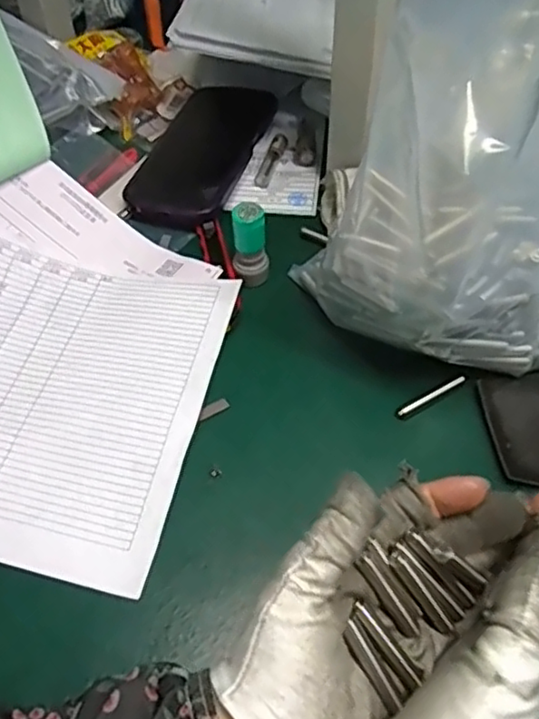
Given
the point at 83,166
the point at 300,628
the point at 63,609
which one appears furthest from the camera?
the point at 83,166

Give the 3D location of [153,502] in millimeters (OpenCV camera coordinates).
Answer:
(-64, 78, 358)

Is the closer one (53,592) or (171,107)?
(53,592)

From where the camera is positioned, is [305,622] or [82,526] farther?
[82,526]

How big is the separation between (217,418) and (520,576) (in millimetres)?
202

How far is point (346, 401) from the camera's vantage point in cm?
42.4

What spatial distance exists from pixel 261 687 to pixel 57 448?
0.196 metres

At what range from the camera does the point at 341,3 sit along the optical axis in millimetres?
399

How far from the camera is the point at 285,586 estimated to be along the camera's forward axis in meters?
0.245

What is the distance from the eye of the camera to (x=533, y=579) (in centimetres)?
23.9

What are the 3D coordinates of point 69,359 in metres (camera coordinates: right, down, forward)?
(-0.131, 0.000, 0.422)

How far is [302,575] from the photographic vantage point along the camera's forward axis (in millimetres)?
245

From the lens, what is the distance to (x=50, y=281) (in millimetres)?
454

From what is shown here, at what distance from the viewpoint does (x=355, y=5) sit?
1.296 ft

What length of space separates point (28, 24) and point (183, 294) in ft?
0.992

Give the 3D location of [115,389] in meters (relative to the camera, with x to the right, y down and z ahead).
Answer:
(-0.096, 0.018, 0.402)

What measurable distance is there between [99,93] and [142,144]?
0.176ft

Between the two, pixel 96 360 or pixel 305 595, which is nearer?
pixel 305 595

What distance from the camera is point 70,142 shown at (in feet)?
1.741

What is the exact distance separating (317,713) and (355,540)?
63 mm

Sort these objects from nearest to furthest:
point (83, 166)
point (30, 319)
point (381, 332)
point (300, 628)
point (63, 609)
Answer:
point (300, 628), point (63, 609), point (381, 332), point (30, 319), point (83, 166)

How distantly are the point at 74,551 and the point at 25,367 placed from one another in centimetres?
13.2

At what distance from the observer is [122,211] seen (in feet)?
1.645
